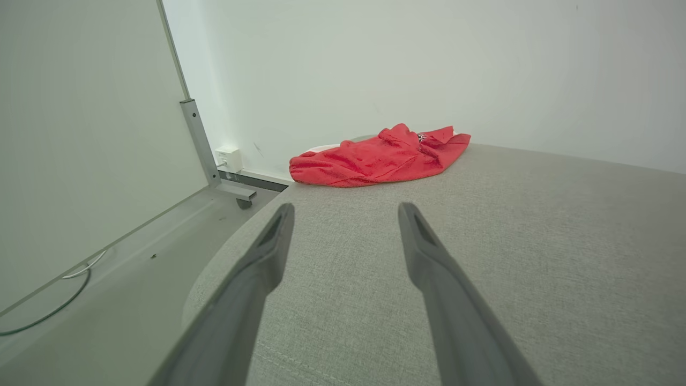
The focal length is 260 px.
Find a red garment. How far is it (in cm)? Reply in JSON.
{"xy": [401, 156], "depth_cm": 39.7}
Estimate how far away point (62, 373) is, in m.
0.506
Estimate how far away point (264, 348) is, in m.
0.225
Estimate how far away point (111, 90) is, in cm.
63.5
